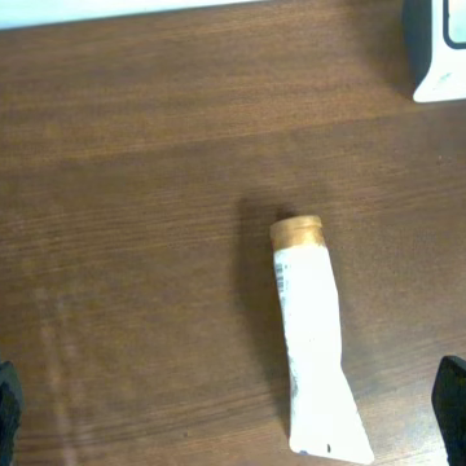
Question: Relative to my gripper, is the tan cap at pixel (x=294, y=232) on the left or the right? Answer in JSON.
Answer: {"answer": "right"}

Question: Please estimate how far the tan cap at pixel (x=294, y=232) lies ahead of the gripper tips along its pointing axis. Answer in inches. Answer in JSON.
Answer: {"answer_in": 11}

